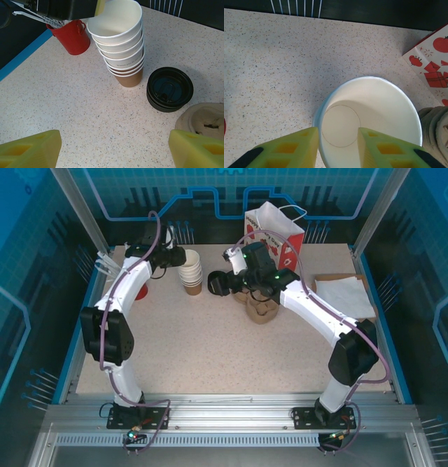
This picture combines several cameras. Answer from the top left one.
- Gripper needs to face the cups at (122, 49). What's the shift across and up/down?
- Right: 14 mm, up: 27 mm
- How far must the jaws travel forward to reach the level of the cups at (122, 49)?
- Approx. 153 mm
